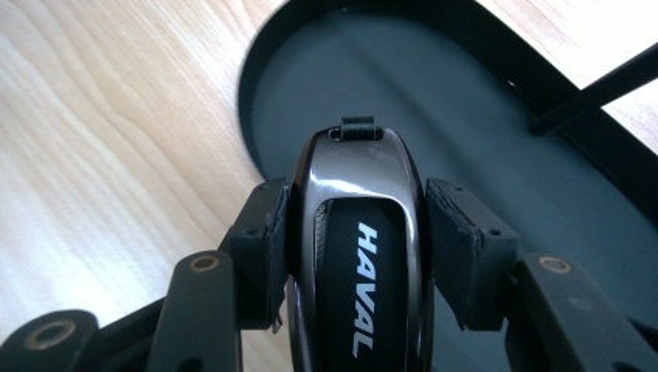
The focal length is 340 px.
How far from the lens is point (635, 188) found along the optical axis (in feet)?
0.611

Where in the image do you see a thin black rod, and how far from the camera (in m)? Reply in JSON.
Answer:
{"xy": [596, 86], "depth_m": 0.156}

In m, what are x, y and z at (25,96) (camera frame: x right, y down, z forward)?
(-0.195, -0.057, 0.216)

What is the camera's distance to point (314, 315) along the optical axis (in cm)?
8.2

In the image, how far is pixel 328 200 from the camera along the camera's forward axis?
8.3cm

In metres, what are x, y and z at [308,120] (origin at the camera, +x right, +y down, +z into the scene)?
(-0.012, -0.040, 0.207)

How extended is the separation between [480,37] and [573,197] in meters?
0.107

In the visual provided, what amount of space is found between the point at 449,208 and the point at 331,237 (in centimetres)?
2.9

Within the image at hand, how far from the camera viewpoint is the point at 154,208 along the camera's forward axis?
0.655 feet

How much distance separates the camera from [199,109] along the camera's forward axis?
21.0cm

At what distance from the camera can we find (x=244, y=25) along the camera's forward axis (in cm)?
22.1

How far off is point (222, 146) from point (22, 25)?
0.542ft

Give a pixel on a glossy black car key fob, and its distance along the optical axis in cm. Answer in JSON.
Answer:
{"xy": [357, 233], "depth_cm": 8.2}

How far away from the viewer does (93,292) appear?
19.2cm

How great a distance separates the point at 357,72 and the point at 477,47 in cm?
7.4

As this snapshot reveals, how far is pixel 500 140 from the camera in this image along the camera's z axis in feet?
0.655

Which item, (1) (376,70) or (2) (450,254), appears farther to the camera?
(1) (376,70)

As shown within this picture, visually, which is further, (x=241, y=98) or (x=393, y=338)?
(x=241, y=98)

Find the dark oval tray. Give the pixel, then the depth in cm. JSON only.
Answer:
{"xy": [497, 140], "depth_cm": 20.0}

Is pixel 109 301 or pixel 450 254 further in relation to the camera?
pixel 109 301
